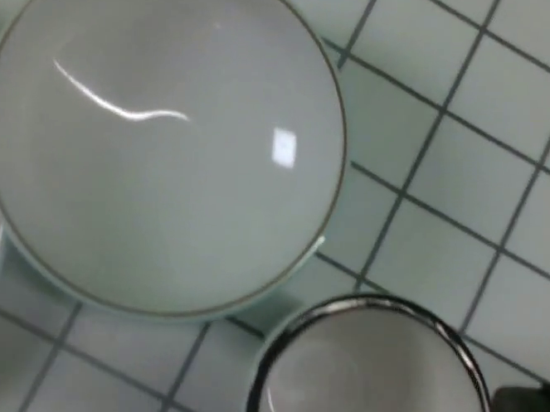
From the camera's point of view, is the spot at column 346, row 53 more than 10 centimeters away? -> Yes.
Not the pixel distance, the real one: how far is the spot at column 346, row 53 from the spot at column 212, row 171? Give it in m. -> 0.075 meters.
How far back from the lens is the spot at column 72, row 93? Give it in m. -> 0.297 meters.
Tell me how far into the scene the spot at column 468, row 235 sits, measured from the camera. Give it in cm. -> 31.6 centimeters.
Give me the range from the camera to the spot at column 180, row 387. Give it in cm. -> 29.1 centimeters.
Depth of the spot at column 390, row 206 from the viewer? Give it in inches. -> 12.3 inches.
